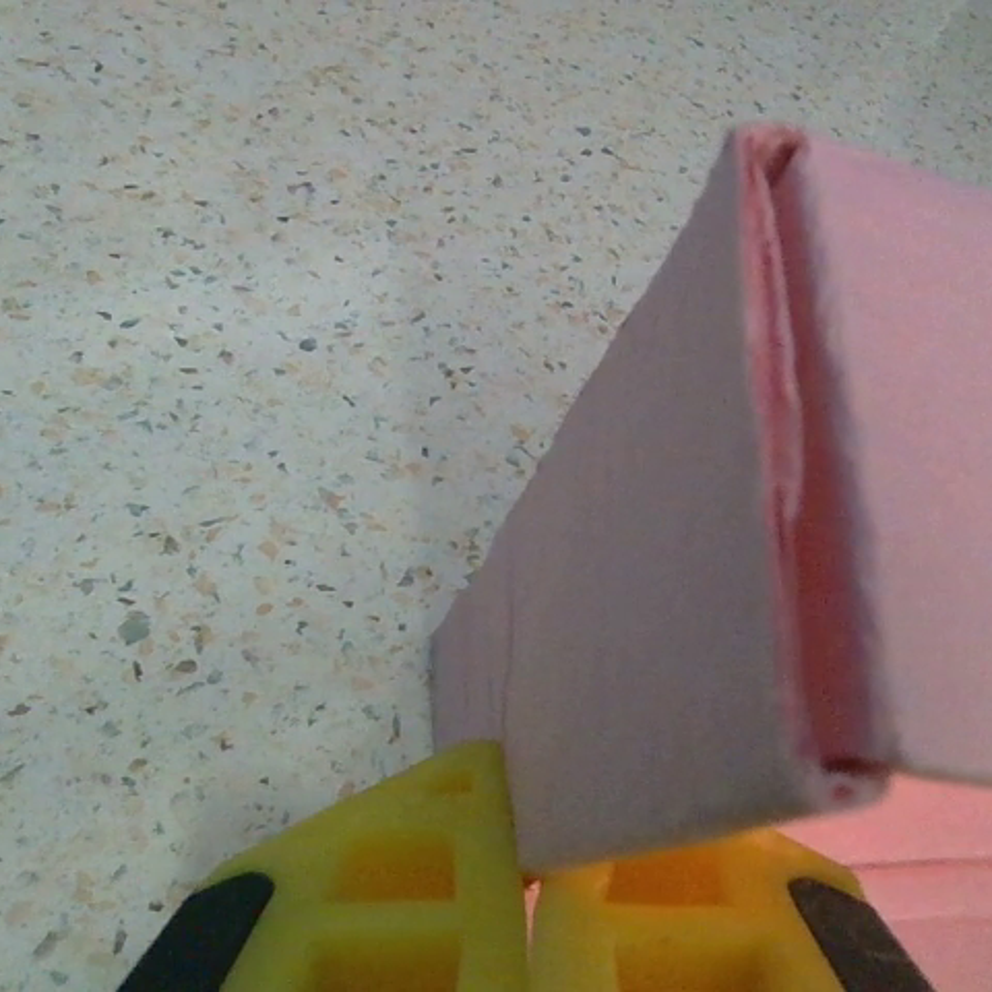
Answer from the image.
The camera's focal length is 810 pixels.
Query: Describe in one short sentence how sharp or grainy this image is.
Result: The image is somewhat soft and grainy, with visible noise.
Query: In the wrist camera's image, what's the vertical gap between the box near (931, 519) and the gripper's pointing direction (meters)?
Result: Up 0.055 m.
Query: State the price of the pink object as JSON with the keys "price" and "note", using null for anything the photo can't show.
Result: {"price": null, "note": "The price can't be told from the photo."}
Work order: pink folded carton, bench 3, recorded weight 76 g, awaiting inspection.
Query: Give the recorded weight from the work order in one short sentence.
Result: The recorded weight is 76 g.
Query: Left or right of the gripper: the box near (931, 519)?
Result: Right.
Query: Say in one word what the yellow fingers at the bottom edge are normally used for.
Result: Gripping
